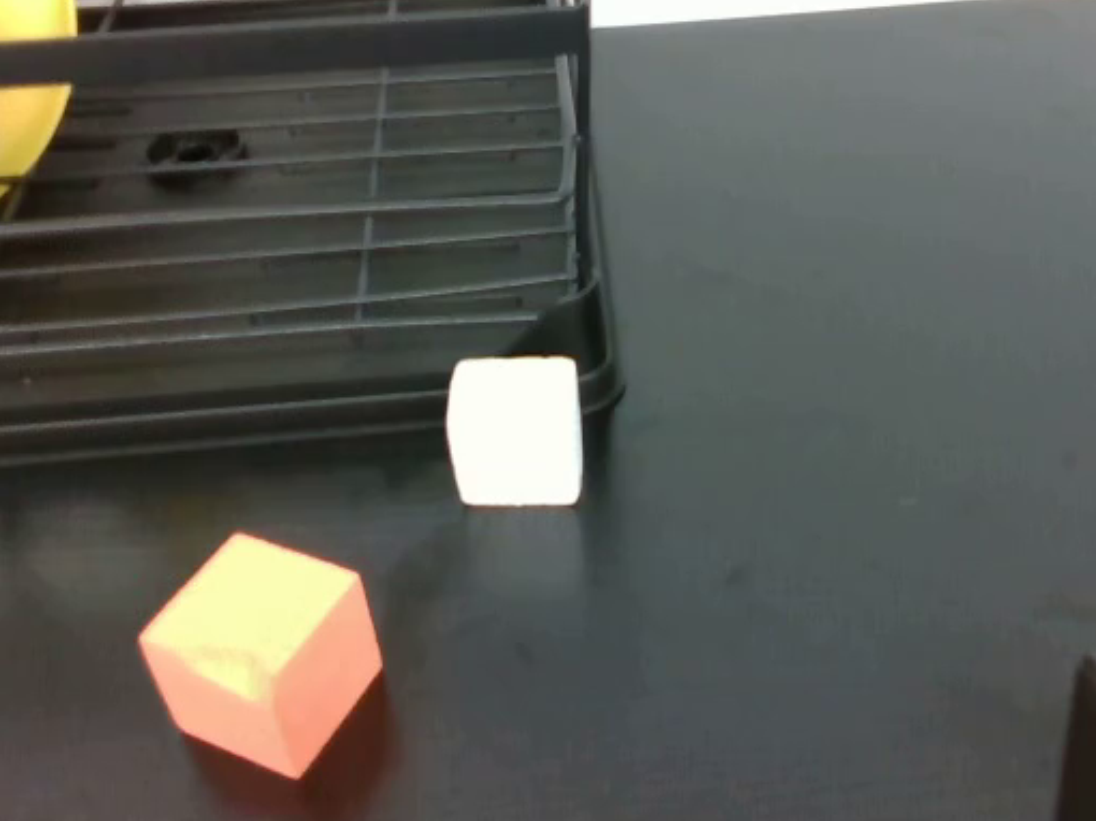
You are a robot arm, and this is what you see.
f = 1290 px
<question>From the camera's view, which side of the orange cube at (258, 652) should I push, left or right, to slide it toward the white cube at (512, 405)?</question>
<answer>left</answer>
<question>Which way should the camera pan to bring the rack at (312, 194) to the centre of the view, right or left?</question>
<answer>left</answer>
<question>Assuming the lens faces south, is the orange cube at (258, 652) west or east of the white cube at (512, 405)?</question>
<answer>east</answer>
